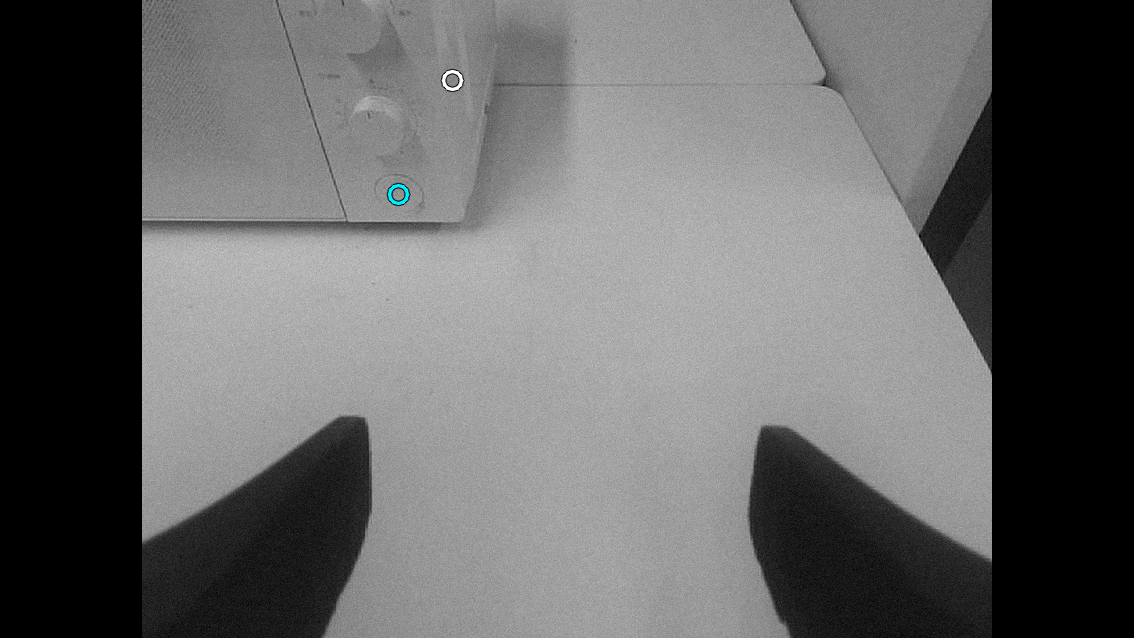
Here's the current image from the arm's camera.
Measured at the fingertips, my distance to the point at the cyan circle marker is 40.9 cm.
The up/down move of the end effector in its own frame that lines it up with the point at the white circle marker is 4.6 cm up.
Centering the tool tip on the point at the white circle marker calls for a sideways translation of 7.1 cm to the left.
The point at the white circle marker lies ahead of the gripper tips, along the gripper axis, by 37.8 cm.
